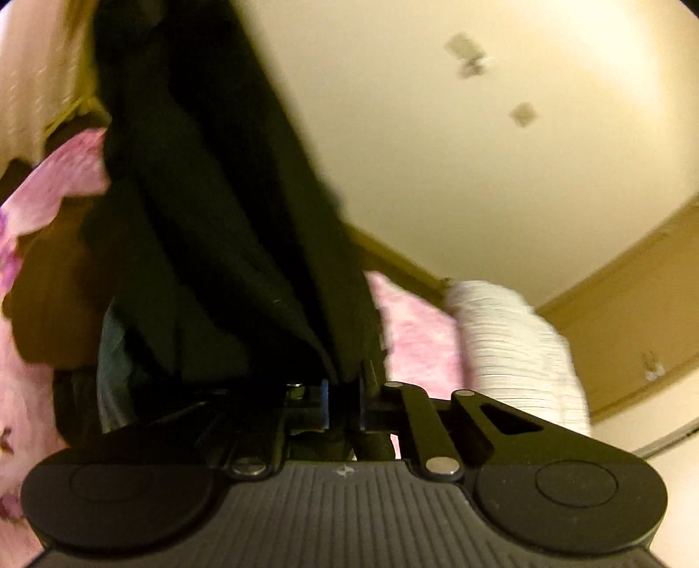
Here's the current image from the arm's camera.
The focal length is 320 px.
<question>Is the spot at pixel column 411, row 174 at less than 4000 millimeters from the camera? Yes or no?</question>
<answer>yes</answer>
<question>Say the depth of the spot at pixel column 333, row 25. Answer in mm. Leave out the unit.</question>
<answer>985</answer>
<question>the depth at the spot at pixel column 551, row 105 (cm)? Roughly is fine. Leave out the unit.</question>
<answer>112</answer>
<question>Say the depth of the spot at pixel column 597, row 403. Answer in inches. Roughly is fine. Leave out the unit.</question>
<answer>49</answer>
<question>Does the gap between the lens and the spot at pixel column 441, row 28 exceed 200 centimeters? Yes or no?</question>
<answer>no</answer>
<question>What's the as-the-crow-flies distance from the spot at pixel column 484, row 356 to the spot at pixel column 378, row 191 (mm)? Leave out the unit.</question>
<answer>1235</answer>
